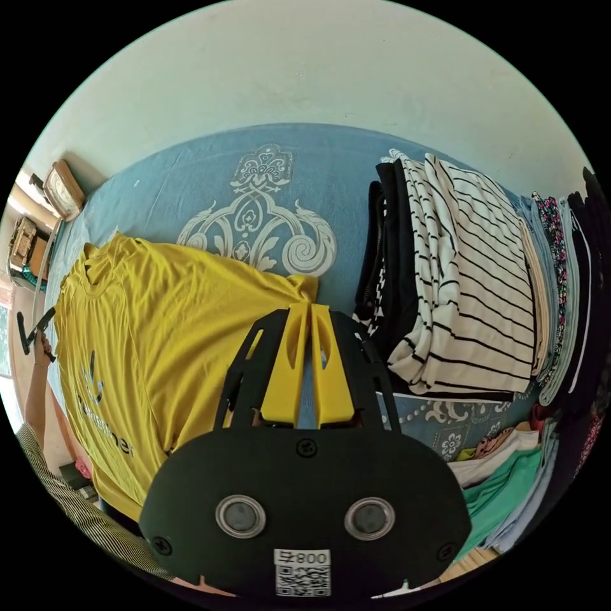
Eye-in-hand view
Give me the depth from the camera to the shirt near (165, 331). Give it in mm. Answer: 240 mm.
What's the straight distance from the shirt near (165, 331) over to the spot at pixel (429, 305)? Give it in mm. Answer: 368 mm.
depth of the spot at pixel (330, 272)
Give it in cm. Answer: 25.4 cm.
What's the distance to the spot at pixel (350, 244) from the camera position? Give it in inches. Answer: 10.2 in.
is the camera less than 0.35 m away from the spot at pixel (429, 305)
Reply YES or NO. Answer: YES.
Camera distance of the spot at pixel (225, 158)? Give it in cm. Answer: 30.2 cm.
